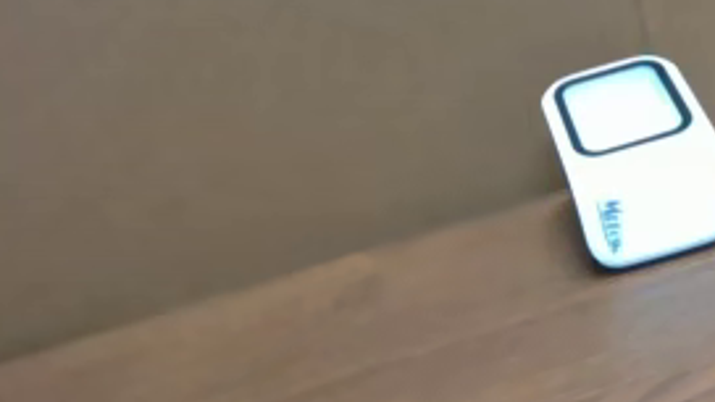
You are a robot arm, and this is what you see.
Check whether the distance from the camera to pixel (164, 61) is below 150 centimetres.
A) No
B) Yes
B

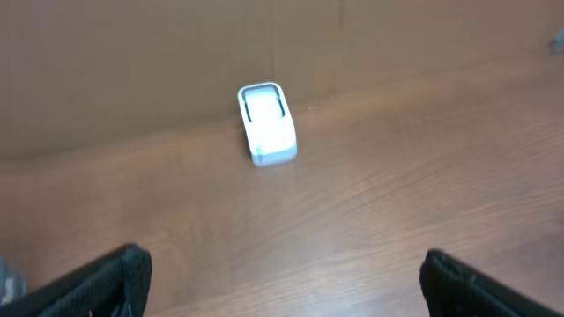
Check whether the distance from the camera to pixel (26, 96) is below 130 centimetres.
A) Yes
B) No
A

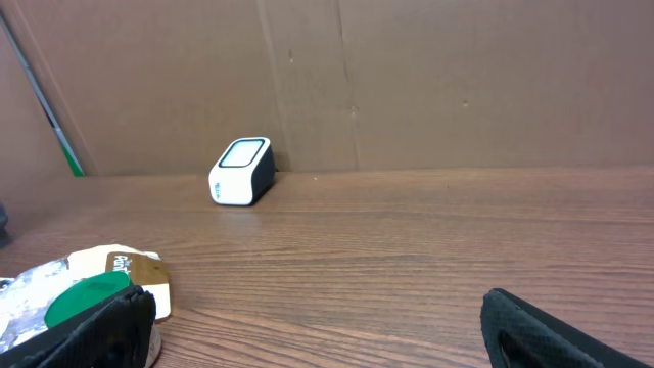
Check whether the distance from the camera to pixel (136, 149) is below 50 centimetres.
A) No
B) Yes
A

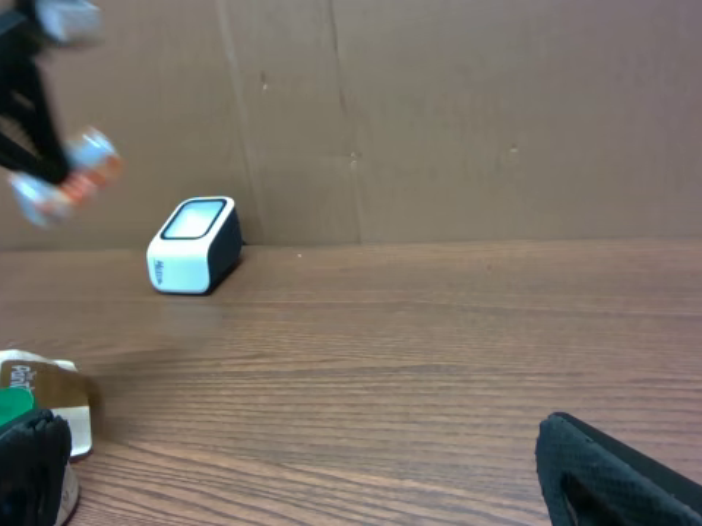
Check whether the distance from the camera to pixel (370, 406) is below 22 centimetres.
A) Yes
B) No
B

